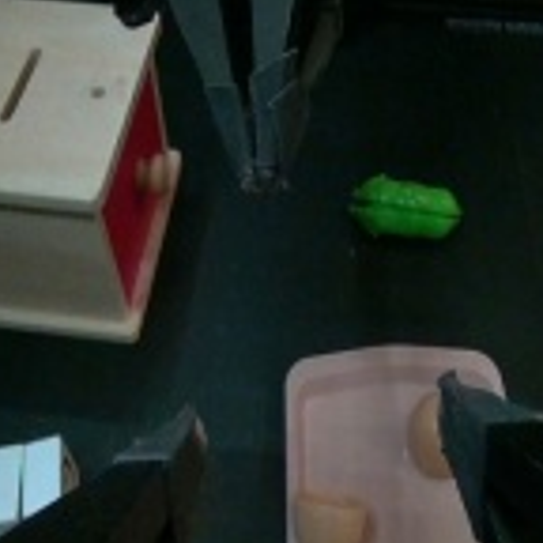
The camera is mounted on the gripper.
The picture puts the handle at (156, 171) at a depth of 18.3 in.
Taking depth into account, the handle at (156, 171) and the surface at (111, 69) are 2.6 in apart.
Relative to the camera, the surface at (269, 465) sits at a depth of 15.5 in.
Relative to the surface at (111, 69), the surface at (510, 156) is further back by 4.1 in.
